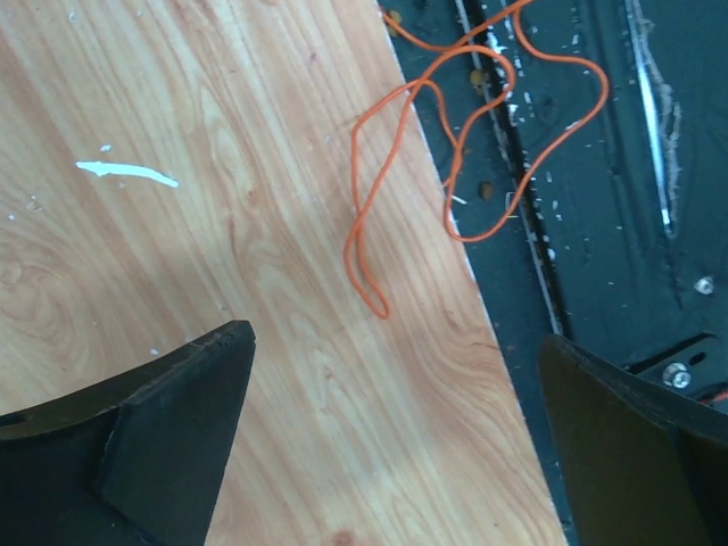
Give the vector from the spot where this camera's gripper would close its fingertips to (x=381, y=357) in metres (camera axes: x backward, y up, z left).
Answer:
(-0.082, -0.020, 0.001)

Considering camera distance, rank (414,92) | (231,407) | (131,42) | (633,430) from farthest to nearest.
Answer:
(414,92)
(131,42)
(231,407)
(633,430)

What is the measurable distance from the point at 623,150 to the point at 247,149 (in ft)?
0.553

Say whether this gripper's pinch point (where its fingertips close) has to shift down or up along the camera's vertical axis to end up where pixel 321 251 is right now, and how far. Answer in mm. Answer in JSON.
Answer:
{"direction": "up", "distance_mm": 29}

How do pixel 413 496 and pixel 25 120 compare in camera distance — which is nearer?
pixel 25 120

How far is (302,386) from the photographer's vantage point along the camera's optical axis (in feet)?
0.745

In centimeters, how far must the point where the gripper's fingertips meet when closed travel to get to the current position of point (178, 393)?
6.5

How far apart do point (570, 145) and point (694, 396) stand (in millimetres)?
164

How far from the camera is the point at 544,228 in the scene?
0.227m

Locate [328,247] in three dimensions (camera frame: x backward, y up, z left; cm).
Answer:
(-21.0, 1.1, 1.5)

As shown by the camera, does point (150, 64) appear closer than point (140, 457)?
No

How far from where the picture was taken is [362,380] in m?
0.232

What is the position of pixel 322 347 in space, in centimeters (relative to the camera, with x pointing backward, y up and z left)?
(-22.3, -3.4, 1.8)

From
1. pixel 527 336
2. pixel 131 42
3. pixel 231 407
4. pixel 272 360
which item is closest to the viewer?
pixel 231 407

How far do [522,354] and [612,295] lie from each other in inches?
2.18

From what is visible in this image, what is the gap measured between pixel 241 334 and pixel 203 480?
4.3 centimetres

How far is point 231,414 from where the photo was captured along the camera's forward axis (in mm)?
139

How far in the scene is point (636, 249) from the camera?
0.238m

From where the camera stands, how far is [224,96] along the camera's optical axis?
0.185 m

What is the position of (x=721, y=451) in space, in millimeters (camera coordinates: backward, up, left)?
(-63, -24, -49)

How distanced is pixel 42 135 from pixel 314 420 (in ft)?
0.517

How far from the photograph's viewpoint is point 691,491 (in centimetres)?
6.9

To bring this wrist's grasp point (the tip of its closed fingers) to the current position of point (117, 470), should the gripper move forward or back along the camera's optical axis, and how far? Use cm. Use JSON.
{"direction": "back", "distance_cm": 6.5}

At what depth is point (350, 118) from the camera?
19.6 centimetres

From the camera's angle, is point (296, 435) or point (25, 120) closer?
point (25, 120)

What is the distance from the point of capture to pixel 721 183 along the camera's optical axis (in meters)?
0.233

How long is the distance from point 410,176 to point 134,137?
0.347 feet
